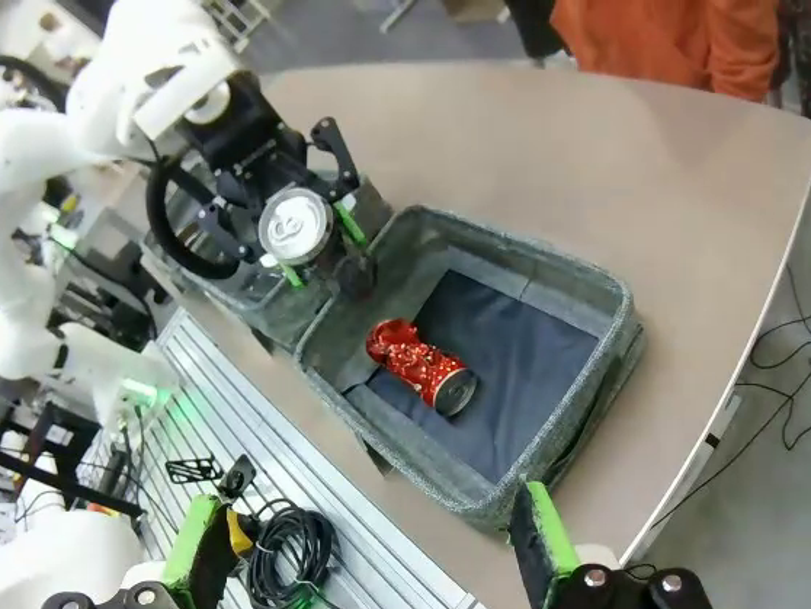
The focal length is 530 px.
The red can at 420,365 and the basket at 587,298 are 0.168 m apart.
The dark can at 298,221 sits 0.374 m from the camera.
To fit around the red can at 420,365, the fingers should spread 0.045 m.
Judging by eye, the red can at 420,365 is 0.497 m from the camera.
